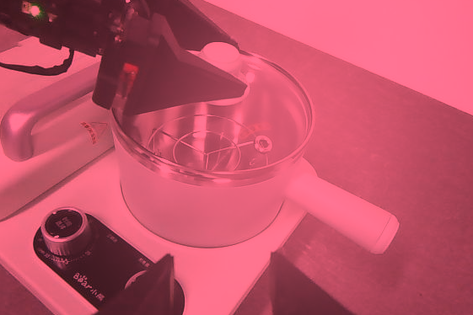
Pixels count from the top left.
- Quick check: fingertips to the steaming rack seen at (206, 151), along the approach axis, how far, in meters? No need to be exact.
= 0.22
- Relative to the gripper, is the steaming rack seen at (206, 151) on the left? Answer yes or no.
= yes
